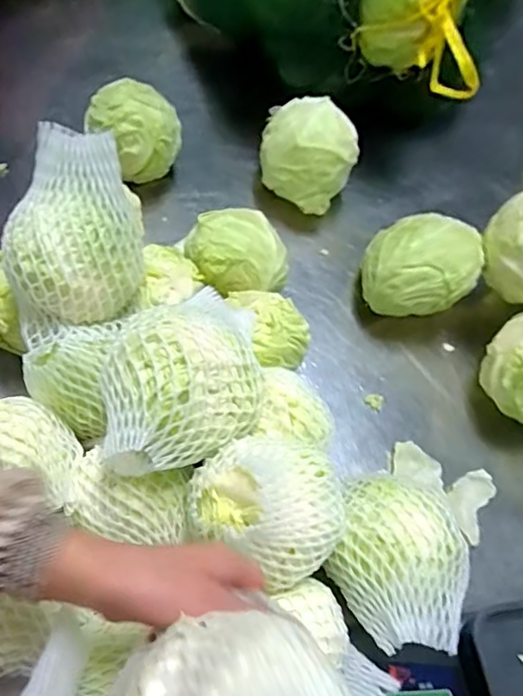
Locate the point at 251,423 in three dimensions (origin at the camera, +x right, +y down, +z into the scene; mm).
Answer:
(-12, 71, 441)

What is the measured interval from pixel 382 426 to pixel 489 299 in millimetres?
286

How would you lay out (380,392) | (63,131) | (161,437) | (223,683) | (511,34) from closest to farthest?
1. (223,683)
2. (161,437)
3. (63,131)
4. (380,392)
5. (511,34)

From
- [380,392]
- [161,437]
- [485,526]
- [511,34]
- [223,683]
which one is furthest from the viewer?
[511,34]

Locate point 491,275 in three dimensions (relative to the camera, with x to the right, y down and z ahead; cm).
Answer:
(23.6, -5.7, 66.7)

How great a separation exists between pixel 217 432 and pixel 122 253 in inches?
7.12

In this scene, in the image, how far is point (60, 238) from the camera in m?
0.444

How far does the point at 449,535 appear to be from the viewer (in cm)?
45.3

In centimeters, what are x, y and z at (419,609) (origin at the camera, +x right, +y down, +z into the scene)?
(12.8, 22.2, 41.8)

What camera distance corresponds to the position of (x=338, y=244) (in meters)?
0.763

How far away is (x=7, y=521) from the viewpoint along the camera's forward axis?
0.835ft

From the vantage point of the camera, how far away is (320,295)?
0.713 meters

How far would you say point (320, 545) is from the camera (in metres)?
0.396

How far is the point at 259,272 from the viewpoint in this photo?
61.3 cm

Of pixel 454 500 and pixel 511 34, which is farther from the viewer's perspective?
pixel 511 34

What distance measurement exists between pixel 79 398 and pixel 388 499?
29.2 centimetres

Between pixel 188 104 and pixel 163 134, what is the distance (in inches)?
7.32

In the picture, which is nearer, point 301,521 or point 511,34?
point 301,521

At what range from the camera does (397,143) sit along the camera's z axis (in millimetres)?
883

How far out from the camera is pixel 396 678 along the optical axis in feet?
1.362

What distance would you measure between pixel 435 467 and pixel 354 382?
0.436ft

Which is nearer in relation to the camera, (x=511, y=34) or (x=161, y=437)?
(x=161, y=437)

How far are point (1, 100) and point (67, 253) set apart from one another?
0.481m
